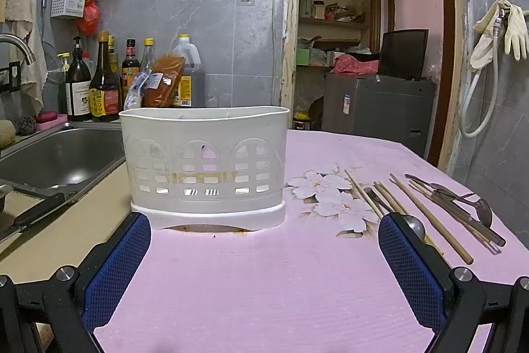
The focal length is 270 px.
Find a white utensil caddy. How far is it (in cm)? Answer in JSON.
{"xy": [205, 169], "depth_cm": 26.7}
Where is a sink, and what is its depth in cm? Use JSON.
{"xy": [51, 156], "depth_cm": 57.5}
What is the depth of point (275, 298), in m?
0.195
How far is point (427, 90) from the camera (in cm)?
125.6
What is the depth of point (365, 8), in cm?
196.2
